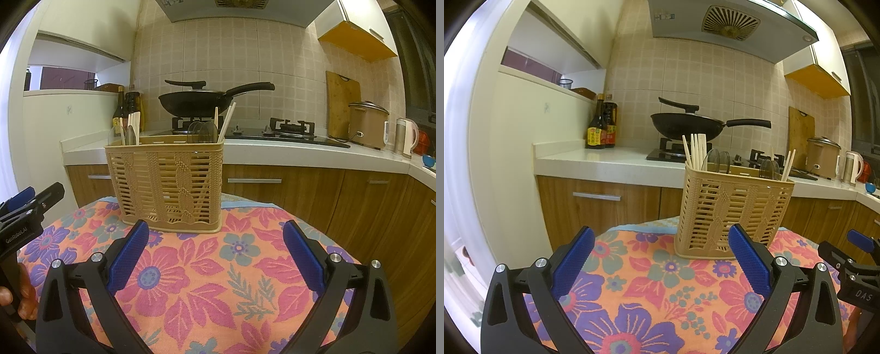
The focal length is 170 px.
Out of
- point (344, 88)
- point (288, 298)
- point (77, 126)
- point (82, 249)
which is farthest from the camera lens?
point (344, 88)

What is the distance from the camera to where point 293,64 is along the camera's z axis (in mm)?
774

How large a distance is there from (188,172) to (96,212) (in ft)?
0.81

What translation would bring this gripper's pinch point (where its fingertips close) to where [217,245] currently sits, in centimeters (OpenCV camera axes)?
(0.0, 6.4, 10.5)

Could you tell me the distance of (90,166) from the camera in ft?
1.47

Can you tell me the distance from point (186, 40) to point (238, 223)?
3.496ft

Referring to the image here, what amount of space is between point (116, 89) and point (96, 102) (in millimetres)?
212

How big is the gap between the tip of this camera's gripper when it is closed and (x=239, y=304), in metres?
0.11

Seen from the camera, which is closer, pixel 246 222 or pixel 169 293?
pixel 169 293

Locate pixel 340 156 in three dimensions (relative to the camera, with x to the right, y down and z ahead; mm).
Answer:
(348, -59, 376)

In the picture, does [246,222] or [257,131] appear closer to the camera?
[246,222]

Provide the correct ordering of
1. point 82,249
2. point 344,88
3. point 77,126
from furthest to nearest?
point 344,88
point 77,126
point 82,249

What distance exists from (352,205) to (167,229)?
59.9cm

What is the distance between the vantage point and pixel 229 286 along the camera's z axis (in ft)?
0.55

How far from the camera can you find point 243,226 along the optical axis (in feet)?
0.90

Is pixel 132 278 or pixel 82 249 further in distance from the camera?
pixel 82 249

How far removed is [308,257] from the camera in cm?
6.9

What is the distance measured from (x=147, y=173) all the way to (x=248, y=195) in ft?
0.97

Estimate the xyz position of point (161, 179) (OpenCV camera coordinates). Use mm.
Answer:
(-79, 3, 226)

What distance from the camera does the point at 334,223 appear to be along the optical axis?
483 millimetres

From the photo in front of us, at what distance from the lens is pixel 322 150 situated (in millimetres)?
376

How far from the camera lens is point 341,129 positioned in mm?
831

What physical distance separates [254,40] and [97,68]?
3.437ft

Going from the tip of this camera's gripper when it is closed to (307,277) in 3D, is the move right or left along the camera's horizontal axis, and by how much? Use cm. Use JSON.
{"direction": "right", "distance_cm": 4.5}

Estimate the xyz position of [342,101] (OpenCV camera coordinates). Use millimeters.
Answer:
(819, -503, 781)

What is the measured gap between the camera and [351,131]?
0.68 meters

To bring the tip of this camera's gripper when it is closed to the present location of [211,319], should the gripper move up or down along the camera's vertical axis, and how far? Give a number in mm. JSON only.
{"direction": "down", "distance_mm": 110}
